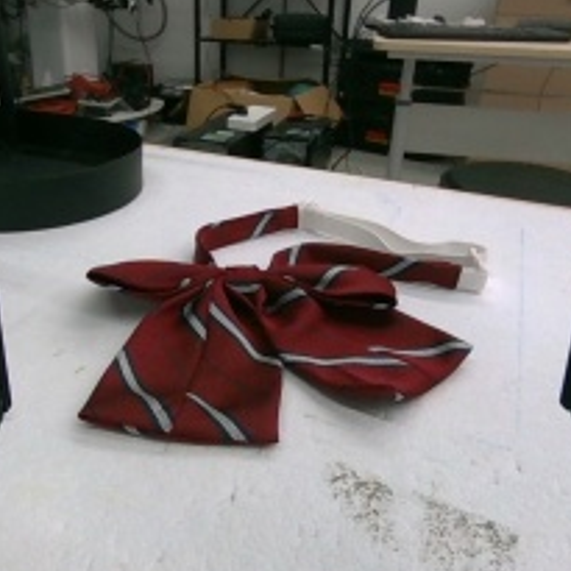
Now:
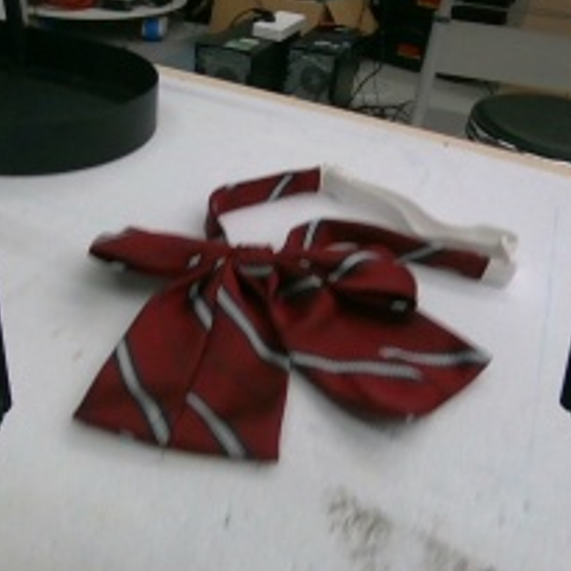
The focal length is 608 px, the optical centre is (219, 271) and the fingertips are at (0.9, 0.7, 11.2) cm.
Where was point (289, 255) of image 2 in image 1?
[275, 271]
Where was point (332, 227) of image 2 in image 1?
[313, 249]
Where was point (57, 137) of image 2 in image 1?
[50, 193]
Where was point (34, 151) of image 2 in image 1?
[29, 207]
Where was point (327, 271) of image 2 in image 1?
[311, 284]
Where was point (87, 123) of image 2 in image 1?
[79, 178]
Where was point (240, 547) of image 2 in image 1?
[248, 517]
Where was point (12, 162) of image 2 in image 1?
[9, 219]
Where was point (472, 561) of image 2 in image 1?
[471, 515]
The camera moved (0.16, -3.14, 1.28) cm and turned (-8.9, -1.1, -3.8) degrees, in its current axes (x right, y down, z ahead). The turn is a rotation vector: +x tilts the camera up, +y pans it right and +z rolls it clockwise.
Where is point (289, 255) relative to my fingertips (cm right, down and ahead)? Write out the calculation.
Same point in image 1: (275, 271)
Lens distortion: small
Without the rotation = (275, 271) rotated by (8.9, 1.1, 3.8) degrees = (291, 180)
Disparity in y = 180 − 255 = -75 px
Pixels from centre = 180 − 271 = -91 px
Depth = (focal length × move down − pixels from centre × move ahead) ÷ disparity = (608 × (-3.14) − (-91) × 1.28) ÷ (-75) = (-1909.12 − (-116.48)) ÷ (-75) = -1792.64 ÷ (-75) = 23.9 cm
Right of the camera = (x − centre x) × depth ÷ focal length = (289 − 219) × 23.9 ÷ 608 = 2.8 cm
Down from the camera = (y − centre y) × depth ÷ focal length = (255 − 271) × 23.9 ÷ 608 = -0.6 cm
Offset = (right, down, depth) − fingertips = (2.8, -0.6, 23.9) − (0.9, 0.7, 11.2) = (1.9, -1.3, 12.7) cm
Is that point where the fingertips would close? no
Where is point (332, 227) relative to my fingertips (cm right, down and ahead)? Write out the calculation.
Same point in image 1: (313, 249)
Lens distortion: small
Without the rotation = (313, 249) rotated by (8.9, 1.1, 3.8) degrees = (331, 160)
Disparity in y = 160 − 227 = -67 px
Pixels from centre = 160 − 271 = -111 px
Depth = (focal length × move down − pixels from centre × move ahead) ÷ disparity = (608 × (-3.14) − (-111) × 1.28) ÷ (-67) = (-1909.12 − (-142.08)) ÷ (-67) = -1767.04 ÷ (-67) = 26.4 cm
Right of the camera = (x − centre x) × depth ÷ focal length = (332 − 219) × 26.4 ÷ 608 = 4.9 cm
Down from the camera = (y − centre y) × depth ÷ focal length = (227 − 271) × 26.4 ÷ 608 = -1.9 cm
Offset = (right, down, depth) − fingertips = (4.9, -1.9, 26.4) − (0.9, 0.7, 11.2) = (4.0, -2.6, 15.2) cm
Is that point where the fingertips would close? no
